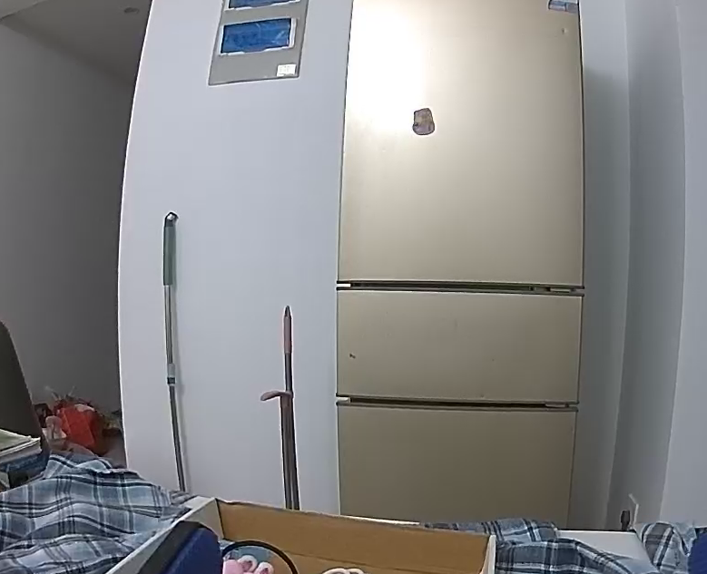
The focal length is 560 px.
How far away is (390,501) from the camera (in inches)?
46.75

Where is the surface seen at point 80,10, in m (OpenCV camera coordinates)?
(-1.574, -1.571, 2.582)

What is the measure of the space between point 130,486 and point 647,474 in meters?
1.276

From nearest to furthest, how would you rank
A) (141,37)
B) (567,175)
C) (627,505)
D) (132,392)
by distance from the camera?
(567,175) → (627,505) → (132,392) → (141,37)

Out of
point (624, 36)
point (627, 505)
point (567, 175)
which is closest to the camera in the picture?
point (567, 175)

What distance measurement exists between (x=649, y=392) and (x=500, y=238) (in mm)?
628

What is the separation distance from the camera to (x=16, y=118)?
2733 mm

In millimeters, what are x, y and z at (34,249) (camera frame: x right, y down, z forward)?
(-1916, -282, 2953)

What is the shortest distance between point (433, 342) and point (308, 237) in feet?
2.378

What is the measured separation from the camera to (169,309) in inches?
72.85

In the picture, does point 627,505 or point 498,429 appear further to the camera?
point 627,505

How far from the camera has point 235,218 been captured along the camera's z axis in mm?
1815

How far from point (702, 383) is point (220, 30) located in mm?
1890

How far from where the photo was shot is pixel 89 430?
2.824 metres

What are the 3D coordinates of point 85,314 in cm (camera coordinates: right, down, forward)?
(-178.1, 12.2, 339.8)

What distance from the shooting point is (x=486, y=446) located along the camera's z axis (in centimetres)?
114.3

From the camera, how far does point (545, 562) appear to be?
0.384 meters

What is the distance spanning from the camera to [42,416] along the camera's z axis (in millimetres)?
2704

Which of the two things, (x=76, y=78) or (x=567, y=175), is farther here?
(x=76, y=78)

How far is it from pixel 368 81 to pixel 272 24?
82.2 centimetres

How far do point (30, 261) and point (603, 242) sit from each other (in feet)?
9.819

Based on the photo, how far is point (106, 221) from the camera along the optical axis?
362.5 centimetres

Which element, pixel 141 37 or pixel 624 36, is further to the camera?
pixel 141 37
